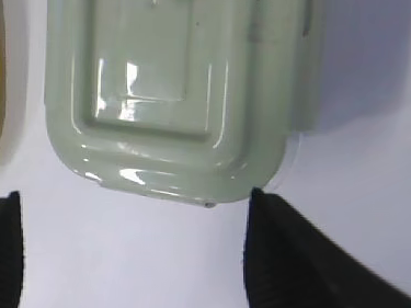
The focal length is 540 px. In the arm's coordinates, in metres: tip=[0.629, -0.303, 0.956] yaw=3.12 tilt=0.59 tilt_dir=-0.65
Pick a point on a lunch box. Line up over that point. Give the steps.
Lunch box: at (182, 38)
Spot straight below the gripper: (227, 171)
Offset right in the picture ≈ -0.016 m
Offset up in the picture ≈ 0.047 m
Picture right, in the arm's axes = (cos(yaw), sin(yaw)) = (cos(3.12), sin(3.12)) = (-1.000, 0.022)
Picture up, in the arm's axes = (-sin(yaw), cos(yaw)) = (-0.022, -1.000)
Move = offset right × picture right + offset up × picture up = -0.016 × (-1.000, 0.022) + 0.047 × (-0.022, -1.000) = (0.015, -0.047) m
Goal = tip + move = (0.629, -0.303) + (0.015, -0.047) = (0.644, -0.350) m
Distance to move = √(0.015² + (-0.047)²) = 0.049 m
Lined up before the move (within 0.02 m)? 0.049 ≥ 0.02, so no
